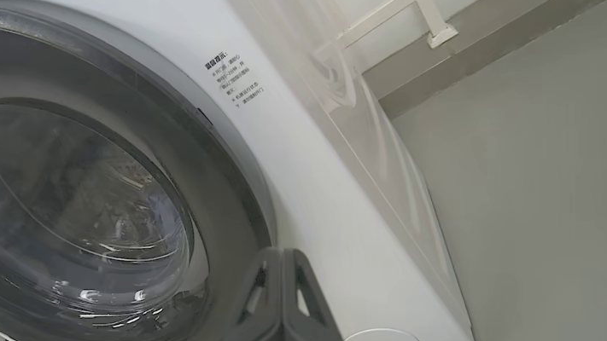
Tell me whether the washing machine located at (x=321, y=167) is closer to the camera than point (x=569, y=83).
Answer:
Yes.
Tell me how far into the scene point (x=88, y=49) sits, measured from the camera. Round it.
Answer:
Relative to the camera, point (x=88, y=49) sits at a depth of 0.29m.
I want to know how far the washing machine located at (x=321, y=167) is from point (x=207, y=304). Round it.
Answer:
The distance separating the washing machine located at (x=321, y=167) and point (x=207, y=304) is roughly 0.19m.
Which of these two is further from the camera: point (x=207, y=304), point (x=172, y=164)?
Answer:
Ranking point (x=207, y=304) and point (x=172, y=164) by depth, the farther comes out as point (x=207, y=304).
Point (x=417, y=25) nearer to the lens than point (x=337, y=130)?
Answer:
No.
